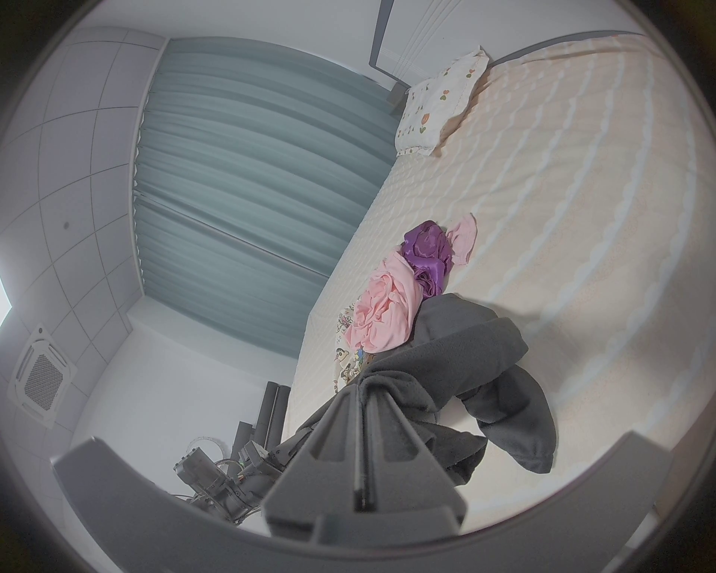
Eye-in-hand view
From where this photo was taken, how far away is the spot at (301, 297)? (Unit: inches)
85.2 in
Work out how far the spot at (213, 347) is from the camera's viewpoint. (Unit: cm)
229.1 cm
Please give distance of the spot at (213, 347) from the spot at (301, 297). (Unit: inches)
62.5 in
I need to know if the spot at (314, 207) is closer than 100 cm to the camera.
No
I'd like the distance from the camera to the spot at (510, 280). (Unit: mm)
217 mm
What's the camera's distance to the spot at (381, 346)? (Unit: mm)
381 mm
